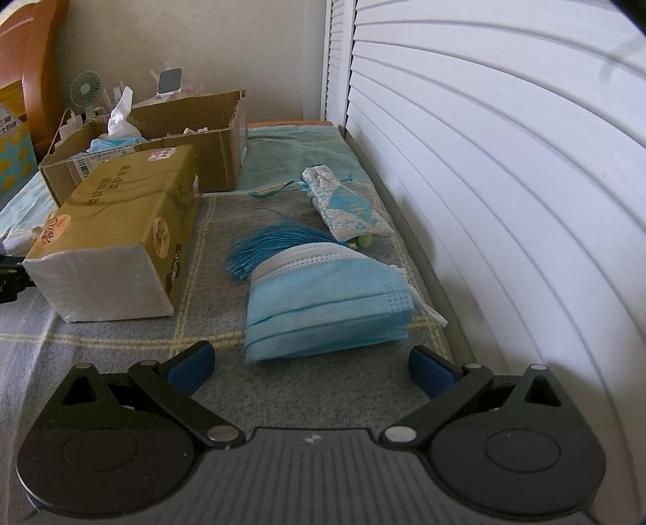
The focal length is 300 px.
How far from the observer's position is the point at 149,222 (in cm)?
13.8

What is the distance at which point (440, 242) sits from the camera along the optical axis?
0.665ft

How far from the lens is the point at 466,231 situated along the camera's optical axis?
16.8 centimetres

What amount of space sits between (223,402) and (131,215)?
0.360 ft

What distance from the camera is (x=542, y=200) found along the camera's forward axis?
10.2 centimetres

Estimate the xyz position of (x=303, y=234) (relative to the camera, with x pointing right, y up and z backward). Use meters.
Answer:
(-0.007, 0.029, -0.205)

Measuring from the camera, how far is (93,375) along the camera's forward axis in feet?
0.230

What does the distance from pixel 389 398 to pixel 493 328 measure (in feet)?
0.234

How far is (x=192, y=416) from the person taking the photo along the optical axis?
62 millimetres

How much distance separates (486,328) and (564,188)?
9.2 centimetres

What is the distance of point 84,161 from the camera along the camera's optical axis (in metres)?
0.213

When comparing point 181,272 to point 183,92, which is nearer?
point 181,272

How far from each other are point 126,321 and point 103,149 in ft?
0.652

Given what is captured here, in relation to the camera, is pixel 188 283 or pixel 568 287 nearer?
pixel 568 287

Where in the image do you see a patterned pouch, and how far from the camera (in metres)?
[347,208], 0.194 metres

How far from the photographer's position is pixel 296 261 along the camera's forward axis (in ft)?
0.510

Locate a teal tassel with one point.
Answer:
(271, 246)

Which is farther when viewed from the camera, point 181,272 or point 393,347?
point 181,272

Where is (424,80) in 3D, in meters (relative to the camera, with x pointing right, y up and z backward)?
(0.087, 0.153, -0.186)
